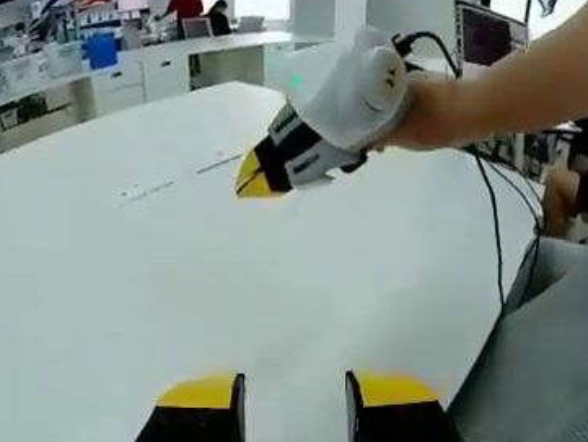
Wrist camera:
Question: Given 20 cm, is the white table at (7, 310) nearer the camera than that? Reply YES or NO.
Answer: NO

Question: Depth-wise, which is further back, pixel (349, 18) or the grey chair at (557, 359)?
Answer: Pixel (349, 18) sits farther back.

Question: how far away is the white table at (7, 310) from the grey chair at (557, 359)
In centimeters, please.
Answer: About 63.6 cm apart.

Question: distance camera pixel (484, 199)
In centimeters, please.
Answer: I'd estimate 60.4 cm.

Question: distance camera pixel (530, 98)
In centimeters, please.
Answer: Roughly 19.9 cm.

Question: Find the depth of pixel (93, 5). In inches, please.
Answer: Roughly 181.3 in.

